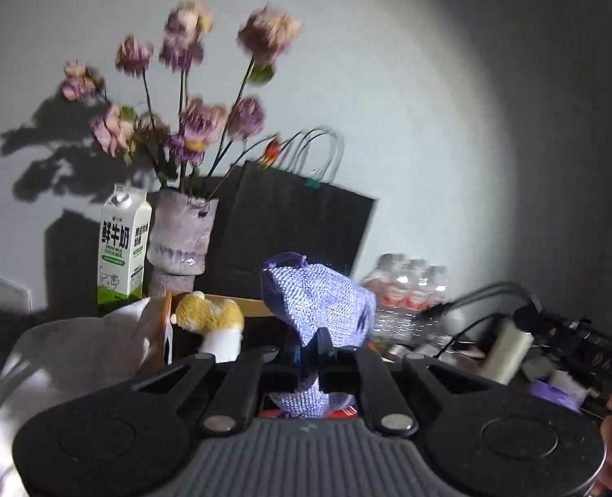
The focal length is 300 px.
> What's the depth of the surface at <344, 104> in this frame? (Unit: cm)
59.0 cm
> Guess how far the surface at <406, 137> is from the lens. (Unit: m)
0.624 m
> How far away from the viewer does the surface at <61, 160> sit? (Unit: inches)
21.0 in
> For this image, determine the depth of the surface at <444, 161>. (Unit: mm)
649 mm
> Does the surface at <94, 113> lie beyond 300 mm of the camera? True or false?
true
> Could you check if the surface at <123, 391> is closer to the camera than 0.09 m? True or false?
true
